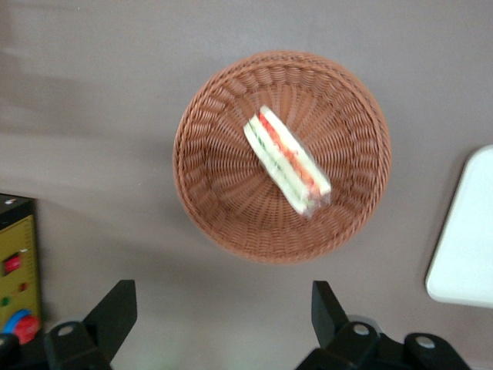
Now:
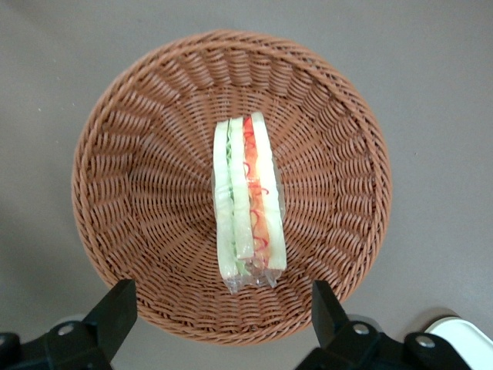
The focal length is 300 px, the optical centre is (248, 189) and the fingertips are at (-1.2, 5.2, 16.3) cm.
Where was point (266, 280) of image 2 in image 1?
[324, 202]
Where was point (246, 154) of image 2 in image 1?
[272, 137]
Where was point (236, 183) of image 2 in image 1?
[276, 158]
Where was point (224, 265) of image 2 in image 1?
[296, 206]
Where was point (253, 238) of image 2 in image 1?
[304, 184]
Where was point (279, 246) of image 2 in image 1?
[321, 180]
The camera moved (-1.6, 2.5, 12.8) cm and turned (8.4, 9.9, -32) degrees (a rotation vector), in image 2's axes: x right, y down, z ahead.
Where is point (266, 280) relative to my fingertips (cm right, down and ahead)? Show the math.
Same point in image 1: (324, 202)
Lens distortion: small, but the parallax is too slight for a reliable depth
Depth by eye ~ 21.2 cm
Right of the camera = (x - centre x) * depth / focal length = (266 - 248) * 21.2 / 300 = 1.3 cm
Down from the camera = (y - centre y) * depth / focal length = (280 - 189) * 21.2 / 300 = 6.4 cm
From the fingertips = (right, down, depth) - fingertips = (1.3, 6.4, 21.2) - (-1.2, 5.2, 16.3) = (2.5, 1.2, 4.9) cm
Between the fingers? no
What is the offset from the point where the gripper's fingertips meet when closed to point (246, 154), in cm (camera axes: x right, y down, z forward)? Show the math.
Same point in image 1: (272, 137)
Lens distortion: small
With the camera's turn undone = (272, 137) rotated by (-8.4, -9.9, 32) degrees = (234, 186)
Shift in y = 186 - 154 = 32 px
Pixels from centre = 186 - 189 = -3 px
Depth = (focal length * move down - pixels from centre * move ahead) / shift = (300 * 2.5 - (-3) * 12.8) / 32 = (750 - (-38.4)) / 32 = 788.4 / 32 = 24.6 cm
Right of the camera = (x - centre x) * depth / focal length = (246 - 248) * 24.6 / 300 = -0.2 cm
Down from the camera = (y - centre y) * depth / focal length = (154 - 189) * 24.6 / 300 = -2.9 cm
From the fingertips = (right, down, depth) - fingertips = (-0.2, -2.9, 24.6) - (-1.2, 5.2, 16.3) = (1.0, -8.1, 8.3) cm
Between the fingers? no
